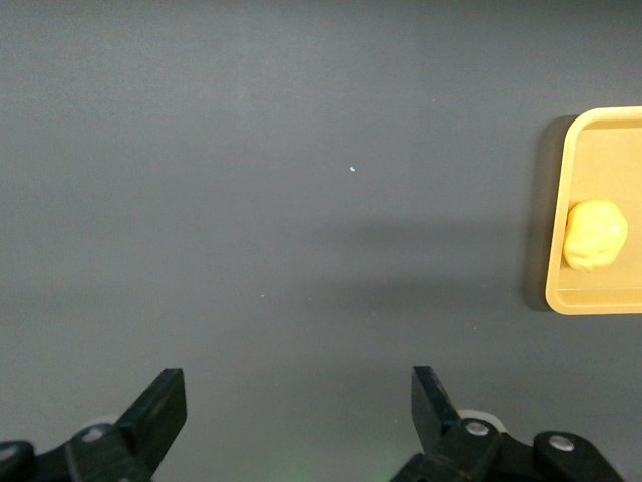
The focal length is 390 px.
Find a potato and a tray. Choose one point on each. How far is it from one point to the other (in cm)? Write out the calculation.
Potato: at (594, 234), depth ≈ 46.5 cm
Tray: at (602, 162), depth ≈ 48.8 cm
Difference across the image ≈ 9.6 cm
Depth difference = 48.8 - 46.5 = 2.3 cm
Total distance = sqrt(difference across the image^2 + depth difference^2) = sqrt(9.6^2 + 2.3^2) = 9.9 cm
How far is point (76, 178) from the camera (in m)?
0.509
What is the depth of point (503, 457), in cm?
9.8
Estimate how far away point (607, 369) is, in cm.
57.1
